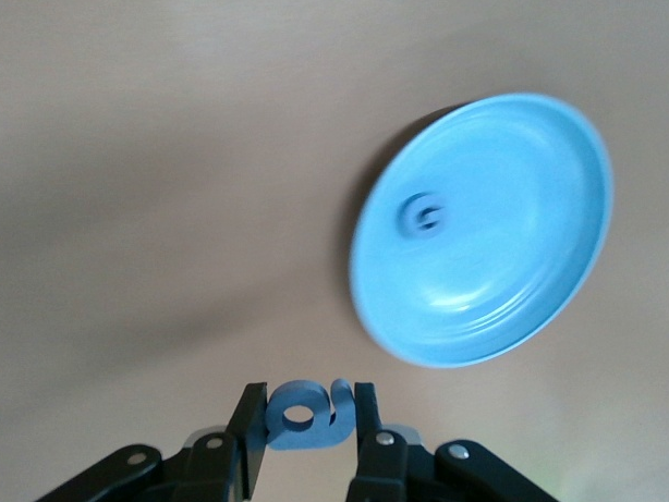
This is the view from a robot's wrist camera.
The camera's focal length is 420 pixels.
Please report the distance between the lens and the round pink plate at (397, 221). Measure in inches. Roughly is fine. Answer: Not in this picture.
Find a blue plate. Give the pixel, then the depth in inches. Answer: (531, 207), 12 inches
Estimate depth: the surface at (317, 154). Measure in inches. Roughly is fine. Answer: 10
